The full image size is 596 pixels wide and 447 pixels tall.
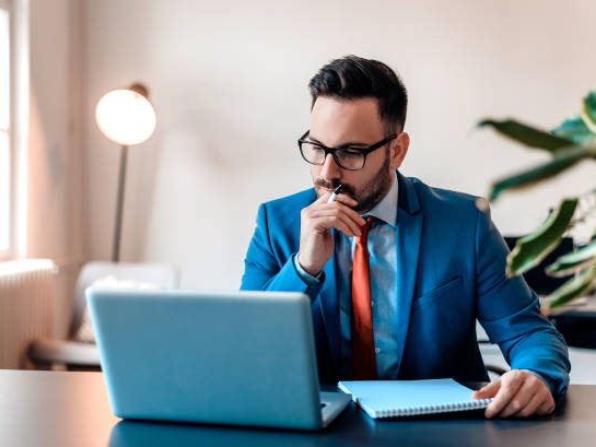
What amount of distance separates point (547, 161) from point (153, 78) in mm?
3759

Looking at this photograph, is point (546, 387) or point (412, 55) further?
point (412, 55)

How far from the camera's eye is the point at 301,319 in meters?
0.93

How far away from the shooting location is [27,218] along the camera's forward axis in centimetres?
347

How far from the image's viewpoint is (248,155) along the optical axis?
13.1 ft

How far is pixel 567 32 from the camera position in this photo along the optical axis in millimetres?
3828

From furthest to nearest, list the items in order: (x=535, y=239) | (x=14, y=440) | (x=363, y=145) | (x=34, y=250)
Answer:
1. (x=34, y=250)
2. (x=363, y=145)
3. (x=14, y=440)
4. (x=535, y=239)

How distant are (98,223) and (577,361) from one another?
2841 mm

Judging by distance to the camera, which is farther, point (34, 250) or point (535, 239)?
point (34, 250)

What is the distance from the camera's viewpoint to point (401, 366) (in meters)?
1.59

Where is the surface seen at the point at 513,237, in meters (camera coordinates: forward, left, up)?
(3.51, -1.15, -0.08)

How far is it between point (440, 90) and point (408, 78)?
0.20m

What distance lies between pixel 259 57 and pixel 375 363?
2776mm

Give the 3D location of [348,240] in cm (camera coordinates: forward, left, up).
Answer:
(170, -13, -5)

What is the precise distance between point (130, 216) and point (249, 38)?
1.32 metres

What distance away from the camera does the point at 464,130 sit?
12.8 ft

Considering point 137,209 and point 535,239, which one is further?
point 137,209

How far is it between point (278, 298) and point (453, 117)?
3.19 metres

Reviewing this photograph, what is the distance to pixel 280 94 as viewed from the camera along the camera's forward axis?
397 centimetres

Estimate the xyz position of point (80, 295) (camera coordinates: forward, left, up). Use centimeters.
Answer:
(337, 112, -37)

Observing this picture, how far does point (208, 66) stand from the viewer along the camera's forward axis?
13.2ft

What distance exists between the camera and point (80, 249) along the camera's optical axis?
13.4 feet

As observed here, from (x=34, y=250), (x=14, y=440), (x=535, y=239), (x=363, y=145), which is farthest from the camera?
(x=34, y=250)
